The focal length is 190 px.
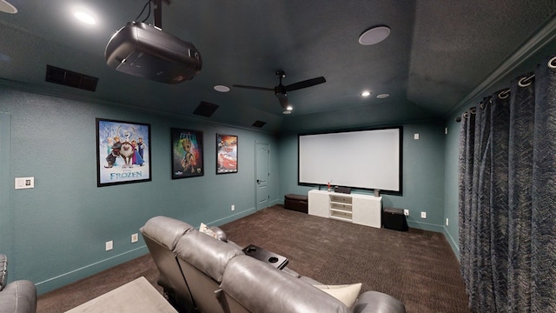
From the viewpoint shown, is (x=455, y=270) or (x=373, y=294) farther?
(x=455, y=270)

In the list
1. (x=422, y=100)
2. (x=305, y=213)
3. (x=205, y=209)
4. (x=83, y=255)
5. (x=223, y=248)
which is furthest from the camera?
(x=305, y=213)

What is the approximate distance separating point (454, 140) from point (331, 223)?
8.83 feet

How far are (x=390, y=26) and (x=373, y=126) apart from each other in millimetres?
3247

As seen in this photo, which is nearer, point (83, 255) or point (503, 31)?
point (503, 31)

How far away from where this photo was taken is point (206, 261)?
1.09 m

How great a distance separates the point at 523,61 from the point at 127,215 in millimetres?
4599

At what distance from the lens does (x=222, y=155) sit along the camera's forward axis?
4277 millimetres

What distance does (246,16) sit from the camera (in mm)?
1424

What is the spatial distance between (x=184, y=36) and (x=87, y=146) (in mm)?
2064

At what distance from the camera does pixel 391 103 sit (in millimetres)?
3803

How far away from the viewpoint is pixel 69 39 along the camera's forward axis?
1.66 meters

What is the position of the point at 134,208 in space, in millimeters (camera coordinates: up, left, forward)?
(-791, 2200, 2873)

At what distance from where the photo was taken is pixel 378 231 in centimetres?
377

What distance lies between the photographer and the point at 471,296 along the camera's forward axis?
1.79 meters

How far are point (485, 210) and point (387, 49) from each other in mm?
1707

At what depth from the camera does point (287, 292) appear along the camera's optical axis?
0.73m

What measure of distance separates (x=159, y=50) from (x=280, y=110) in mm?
3482

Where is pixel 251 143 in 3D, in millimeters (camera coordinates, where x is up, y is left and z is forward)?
(362, 712, 5043)

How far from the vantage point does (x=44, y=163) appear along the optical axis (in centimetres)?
216

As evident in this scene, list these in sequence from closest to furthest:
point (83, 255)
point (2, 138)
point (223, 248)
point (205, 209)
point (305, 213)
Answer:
point (223, 248) < point (2, 138) < point (83, 255) < point (205, 209) < point (305, 213)

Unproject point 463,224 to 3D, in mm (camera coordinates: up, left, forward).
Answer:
(-750, -2039, 2064)
